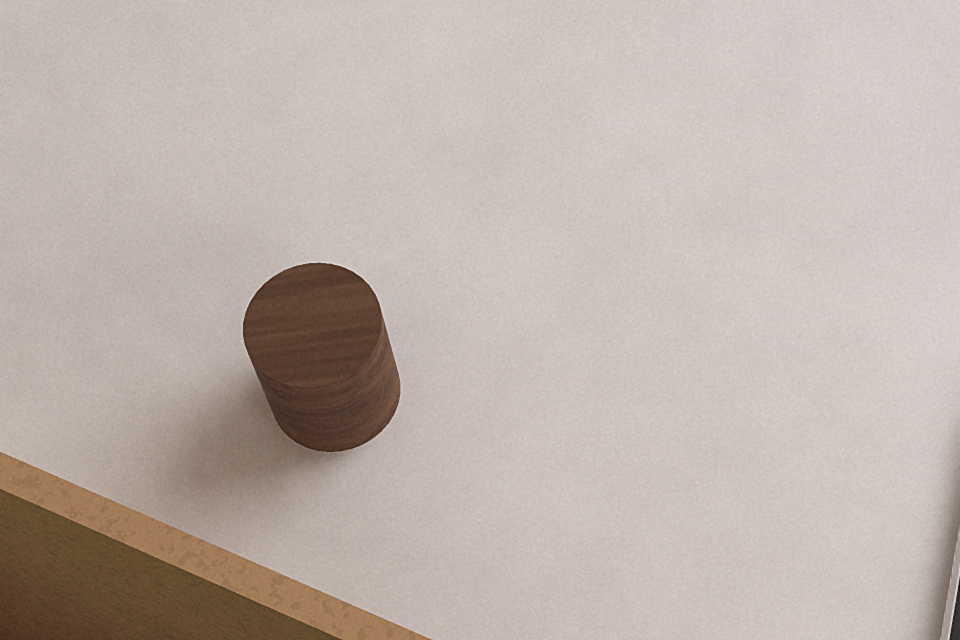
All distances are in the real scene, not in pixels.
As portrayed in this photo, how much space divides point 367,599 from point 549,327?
10.0 cm

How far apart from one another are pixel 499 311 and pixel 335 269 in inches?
2.45

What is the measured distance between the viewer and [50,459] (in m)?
0.60

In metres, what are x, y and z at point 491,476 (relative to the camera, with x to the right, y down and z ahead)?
(0.003, 0.045, 0.588)

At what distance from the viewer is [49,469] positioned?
0.60m

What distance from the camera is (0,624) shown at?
0.55m

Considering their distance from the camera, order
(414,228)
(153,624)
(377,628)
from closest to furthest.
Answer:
(377,628) → (153,624) → (414,228)

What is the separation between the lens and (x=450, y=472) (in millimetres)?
590

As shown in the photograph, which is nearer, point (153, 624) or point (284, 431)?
point (153, 624)

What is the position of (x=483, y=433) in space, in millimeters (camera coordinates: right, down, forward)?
(1, 33, 594)

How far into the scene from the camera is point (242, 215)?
0.64m

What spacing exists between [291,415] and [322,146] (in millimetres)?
107

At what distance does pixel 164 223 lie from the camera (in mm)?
638

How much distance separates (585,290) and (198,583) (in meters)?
0.24

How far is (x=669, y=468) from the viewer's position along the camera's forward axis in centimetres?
58.4

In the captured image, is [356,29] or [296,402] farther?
[356,29]

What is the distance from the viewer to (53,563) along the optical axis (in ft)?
1.48

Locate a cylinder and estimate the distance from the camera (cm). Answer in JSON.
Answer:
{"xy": [323, 356], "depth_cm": 56.1}
